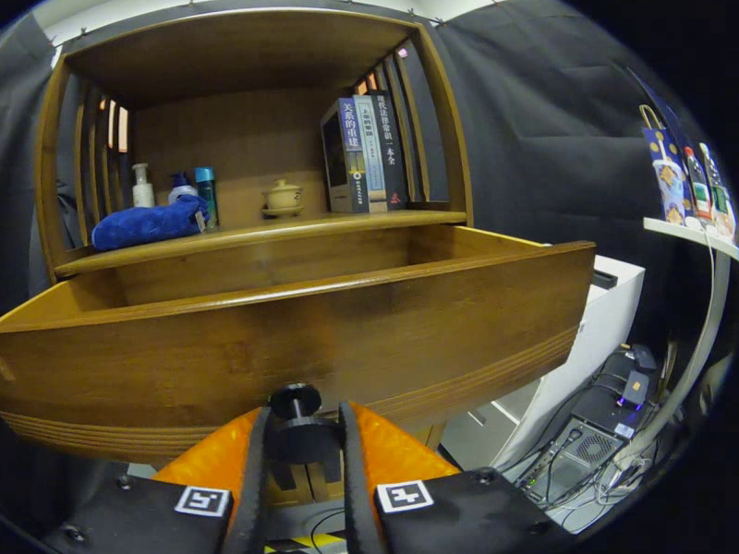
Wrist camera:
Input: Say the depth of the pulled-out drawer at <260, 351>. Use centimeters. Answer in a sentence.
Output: The range from the camera to the pulled-out drawer at <260, 351> is 13 centimeters.
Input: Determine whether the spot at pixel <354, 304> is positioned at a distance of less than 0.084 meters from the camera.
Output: no
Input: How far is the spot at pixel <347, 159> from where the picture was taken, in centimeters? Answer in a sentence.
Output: In this image, the depth of the spot at pixel <347, 159> is roughly 48 centimeters.
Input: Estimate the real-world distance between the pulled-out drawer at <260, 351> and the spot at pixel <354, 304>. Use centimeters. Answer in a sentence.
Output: The 3D distance between the pulled-out drawer at <260, 351> and the spot at pixel <354, 304> comes to 5 centimeters.
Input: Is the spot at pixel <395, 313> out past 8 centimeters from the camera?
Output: yes
